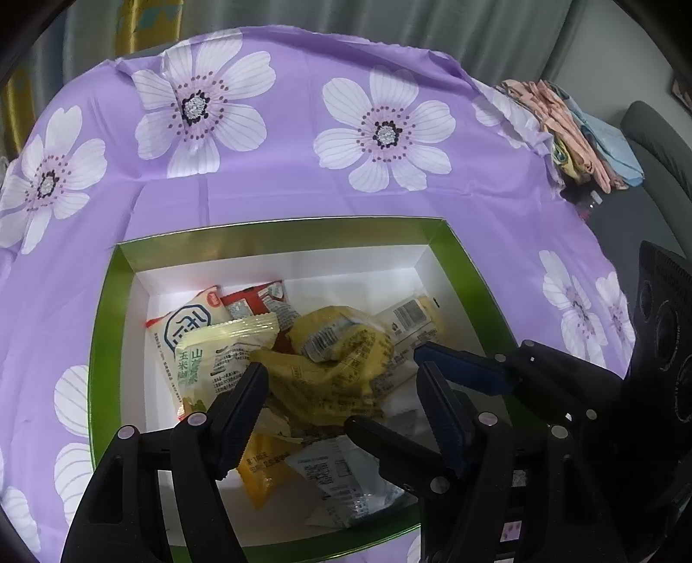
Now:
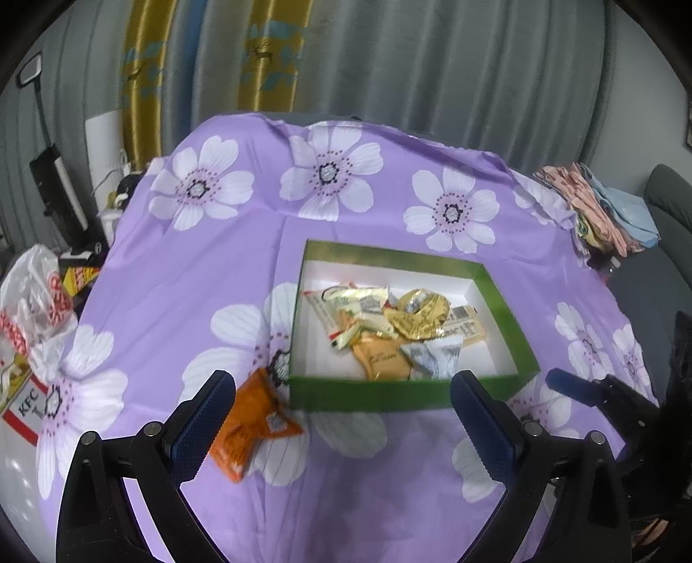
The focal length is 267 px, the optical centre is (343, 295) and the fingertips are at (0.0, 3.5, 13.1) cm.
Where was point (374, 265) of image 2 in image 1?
[252, 253]
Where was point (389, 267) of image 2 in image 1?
[279, 251]
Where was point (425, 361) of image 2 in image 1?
[339, 494]
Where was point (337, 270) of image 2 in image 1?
[191, 273]
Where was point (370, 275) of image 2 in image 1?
[249, 267]
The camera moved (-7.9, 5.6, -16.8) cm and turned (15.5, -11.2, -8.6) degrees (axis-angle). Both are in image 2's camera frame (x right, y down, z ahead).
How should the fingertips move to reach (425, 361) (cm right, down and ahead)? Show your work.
Match in image 1: (339, 494)
Lens distortion: too large to triangulate
Depth ≈ 24.1 cm
Right of the camera ≈ 7.8 cm
Down from the camera ≈ 6.3 cm
Offset = (right, down, depth) − fingertips = (7.8, 6.3, 24.1) − (0.0, 3.5, 13.1) = (7.8, 2.8, 11.0) cm
Between the fingers? no
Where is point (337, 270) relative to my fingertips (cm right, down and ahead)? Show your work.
Match in image 1: (191, 273)
Lens distortion: too large to triangulate
Depth ≈ 37.5 cm
Right of the camera = (x − centre x) × depth / focal length = (337 − 343) × 37.5 / 267 = -0.8 cm
Down from the camera = (y − centre y) × depth / focal length = (270 − 295) × 37.5 / 267 = -3.5 cm
Offset = (right, down, depth) − fingertips = (-0.8, -3.5, 37.5) − (0.0, 3.5, 13.1) = (-0.8, -7.0, 24.4) cm
Between the fingers? no
